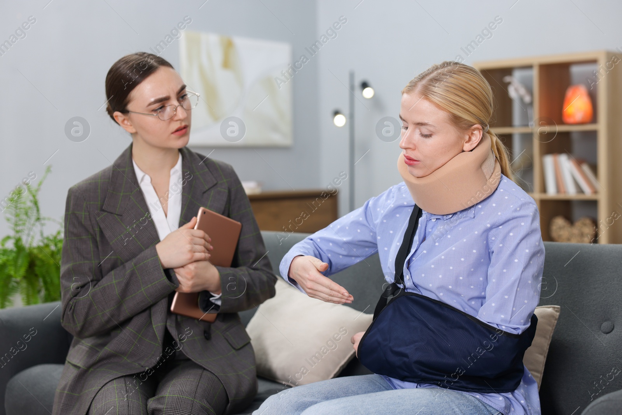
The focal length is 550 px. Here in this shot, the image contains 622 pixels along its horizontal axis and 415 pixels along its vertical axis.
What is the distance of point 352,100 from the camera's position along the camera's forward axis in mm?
4805

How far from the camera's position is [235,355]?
1592 mm

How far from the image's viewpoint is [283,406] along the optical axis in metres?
1.19

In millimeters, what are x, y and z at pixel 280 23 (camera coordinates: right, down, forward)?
(-255, -1559, 4688)

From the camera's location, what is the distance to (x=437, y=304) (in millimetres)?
1157

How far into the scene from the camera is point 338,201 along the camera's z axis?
4.98m

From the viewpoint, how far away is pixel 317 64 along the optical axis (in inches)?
198

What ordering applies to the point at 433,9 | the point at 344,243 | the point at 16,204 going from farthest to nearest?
the point at 433,9, the point at 16,204, the point at 344,243

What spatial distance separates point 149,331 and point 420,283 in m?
0.77

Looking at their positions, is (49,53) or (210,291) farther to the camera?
(49,53)

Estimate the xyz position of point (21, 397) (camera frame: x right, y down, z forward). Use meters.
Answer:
(-0.94, 0.62, 1.80)

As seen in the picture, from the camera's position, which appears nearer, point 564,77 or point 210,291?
point 210,291

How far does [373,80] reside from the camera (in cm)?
468

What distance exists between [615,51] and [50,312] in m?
3.40

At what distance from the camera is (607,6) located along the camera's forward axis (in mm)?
3484

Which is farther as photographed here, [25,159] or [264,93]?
[264,93]

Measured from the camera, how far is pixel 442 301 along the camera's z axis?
120cm

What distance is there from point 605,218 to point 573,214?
33 cm

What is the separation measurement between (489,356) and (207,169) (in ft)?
3.23

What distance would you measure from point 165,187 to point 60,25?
2418mm

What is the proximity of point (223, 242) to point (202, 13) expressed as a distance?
3.07 metres

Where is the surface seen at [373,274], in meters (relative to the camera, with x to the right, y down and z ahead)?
(0.21, 0.23, 1.87)

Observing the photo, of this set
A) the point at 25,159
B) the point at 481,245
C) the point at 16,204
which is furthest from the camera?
the point at 25,159
